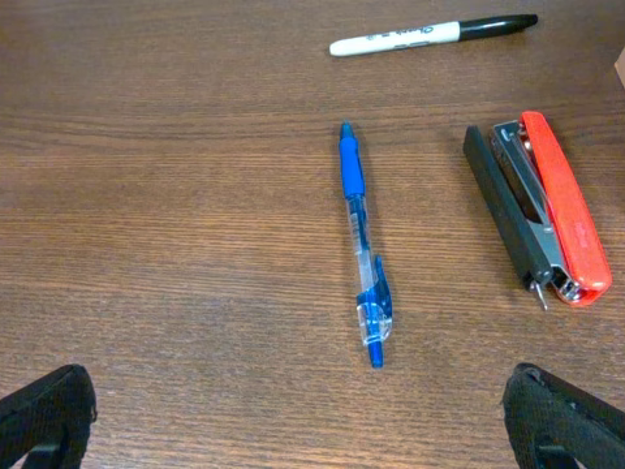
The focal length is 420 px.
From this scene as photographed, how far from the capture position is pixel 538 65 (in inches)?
10.60

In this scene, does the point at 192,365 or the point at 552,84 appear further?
the point at 552,84

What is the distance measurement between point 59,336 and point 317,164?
6.64 inches

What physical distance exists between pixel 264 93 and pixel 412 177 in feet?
0.399

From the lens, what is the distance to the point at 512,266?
20.5 centimetres

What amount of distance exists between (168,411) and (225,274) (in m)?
0.071

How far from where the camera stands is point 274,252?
0.226 metres

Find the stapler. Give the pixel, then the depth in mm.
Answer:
(538, 207), 197 mm

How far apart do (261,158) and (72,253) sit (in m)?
0.124

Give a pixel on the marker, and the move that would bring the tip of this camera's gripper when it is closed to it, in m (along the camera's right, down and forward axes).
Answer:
[434,31], offset (0.084, -0.169, 0.188)

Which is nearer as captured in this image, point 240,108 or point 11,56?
point 240,108

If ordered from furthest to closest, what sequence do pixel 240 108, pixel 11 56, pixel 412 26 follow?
pixel 11 56, pixel 412 26, pixel 240 108

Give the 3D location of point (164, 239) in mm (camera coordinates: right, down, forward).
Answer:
(-84, 3, 239)

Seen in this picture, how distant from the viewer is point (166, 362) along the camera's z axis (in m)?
0.202

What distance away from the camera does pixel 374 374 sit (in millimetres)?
188

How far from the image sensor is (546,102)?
253mm

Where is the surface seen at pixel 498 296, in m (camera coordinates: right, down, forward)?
(0.087, 0.029, 0.198)

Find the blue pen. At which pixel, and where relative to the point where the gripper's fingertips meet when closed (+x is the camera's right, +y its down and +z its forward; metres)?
[362,248], offset (0.028, -0.027, 0.116)

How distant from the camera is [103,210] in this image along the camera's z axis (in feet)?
0.839

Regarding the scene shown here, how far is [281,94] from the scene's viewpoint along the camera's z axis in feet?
0.942
